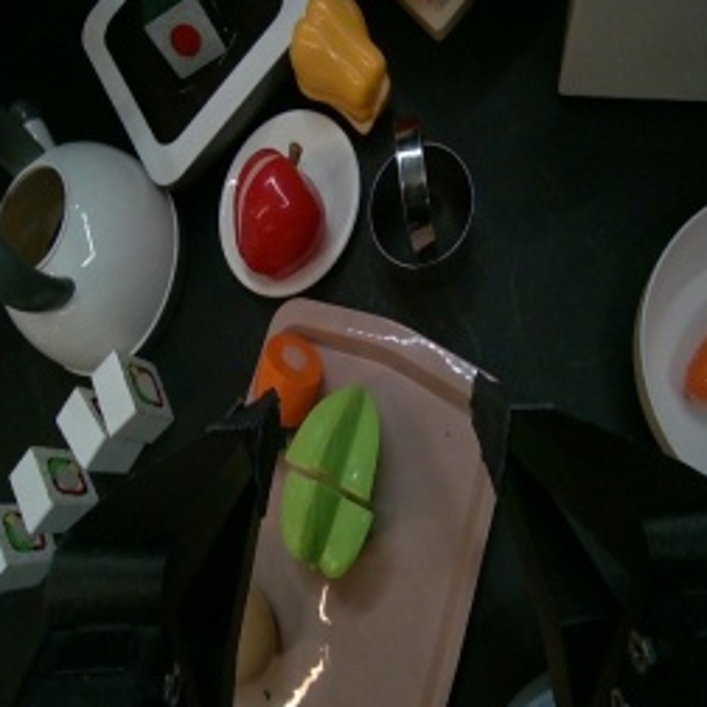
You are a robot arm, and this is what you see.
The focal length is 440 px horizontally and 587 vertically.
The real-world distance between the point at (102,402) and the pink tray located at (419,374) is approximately 20.4cm.
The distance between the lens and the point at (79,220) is 27.5cm.
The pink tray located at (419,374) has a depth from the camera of 25.9cm.
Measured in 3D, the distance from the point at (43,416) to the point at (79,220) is 14.2cm.
